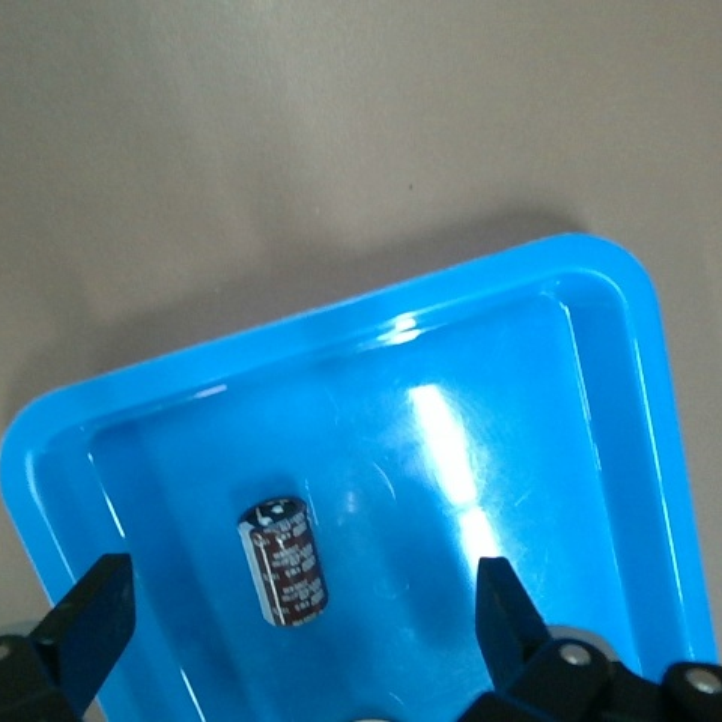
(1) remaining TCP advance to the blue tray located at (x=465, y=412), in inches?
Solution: 3.9
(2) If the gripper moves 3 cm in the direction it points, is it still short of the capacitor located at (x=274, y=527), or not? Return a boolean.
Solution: true
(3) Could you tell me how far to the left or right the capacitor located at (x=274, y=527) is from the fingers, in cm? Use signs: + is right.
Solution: -1.7
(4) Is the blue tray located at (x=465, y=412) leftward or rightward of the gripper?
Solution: right
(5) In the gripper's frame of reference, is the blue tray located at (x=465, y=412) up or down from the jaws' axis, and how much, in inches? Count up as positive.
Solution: 1.3
